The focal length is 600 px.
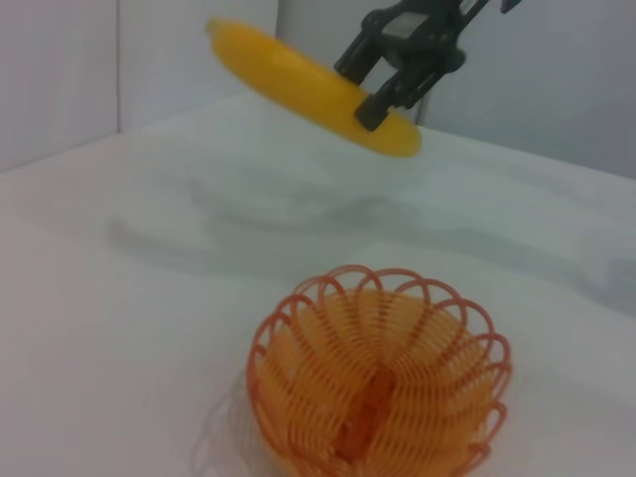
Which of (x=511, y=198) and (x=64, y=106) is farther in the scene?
(x=511, y=198)

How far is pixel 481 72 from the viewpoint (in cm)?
87.4

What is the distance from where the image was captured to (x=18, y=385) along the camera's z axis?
0.322 m

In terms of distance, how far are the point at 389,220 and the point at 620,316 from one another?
0.211 meters

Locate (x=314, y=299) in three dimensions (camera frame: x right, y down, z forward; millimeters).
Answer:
(2, 36, 373)

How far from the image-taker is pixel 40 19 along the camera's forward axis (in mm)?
532

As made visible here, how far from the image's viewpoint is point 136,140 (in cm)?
66.8

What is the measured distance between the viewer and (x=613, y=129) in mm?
838

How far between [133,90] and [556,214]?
482 mm

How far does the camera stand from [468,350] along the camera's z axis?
0.355 meters

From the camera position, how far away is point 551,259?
1.816 ft

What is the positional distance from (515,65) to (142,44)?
0.507m

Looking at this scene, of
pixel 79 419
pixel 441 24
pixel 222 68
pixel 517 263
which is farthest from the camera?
pixel 222 68

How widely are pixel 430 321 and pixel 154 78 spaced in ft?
1.569

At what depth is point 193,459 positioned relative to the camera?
0.295 meters

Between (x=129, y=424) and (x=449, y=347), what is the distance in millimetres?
185

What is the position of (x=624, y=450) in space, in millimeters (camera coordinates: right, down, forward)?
(177, 118, 344)

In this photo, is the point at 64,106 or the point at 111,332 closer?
the point at 111,332

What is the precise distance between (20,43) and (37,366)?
31.7 centimetres

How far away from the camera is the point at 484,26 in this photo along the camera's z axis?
851 millimetres

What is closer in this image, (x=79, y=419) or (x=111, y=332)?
(x=79, y=419)

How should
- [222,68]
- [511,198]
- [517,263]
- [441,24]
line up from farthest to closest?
1. [222,68]
2. [511,198]
3. [517,263]
4. [441,24]

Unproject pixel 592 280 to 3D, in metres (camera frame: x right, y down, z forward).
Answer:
(0.242, 0.034, 0.527)
